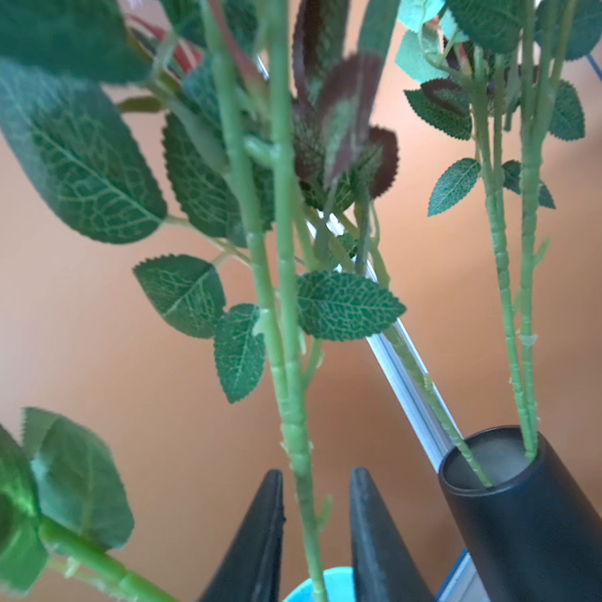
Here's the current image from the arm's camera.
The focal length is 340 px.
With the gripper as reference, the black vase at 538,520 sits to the right.
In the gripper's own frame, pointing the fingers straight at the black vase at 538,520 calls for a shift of 0.120 m right and 0.097 m down.
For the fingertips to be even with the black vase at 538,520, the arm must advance 0.051 m.
